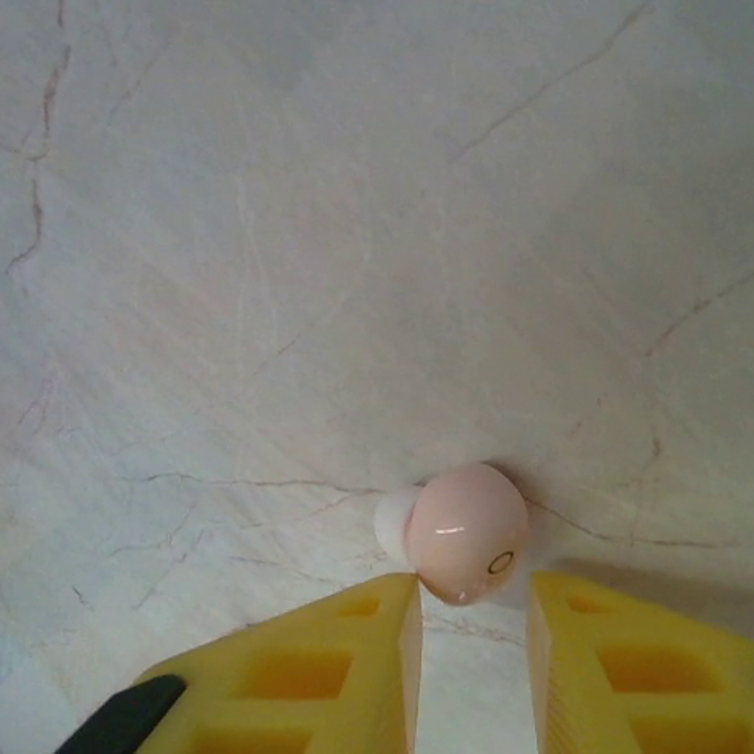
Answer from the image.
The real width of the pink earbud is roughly 1.9 cm.
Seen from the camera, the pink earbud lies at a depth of 8.3 cm.
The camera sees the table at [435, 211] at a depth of 7.2 cm.
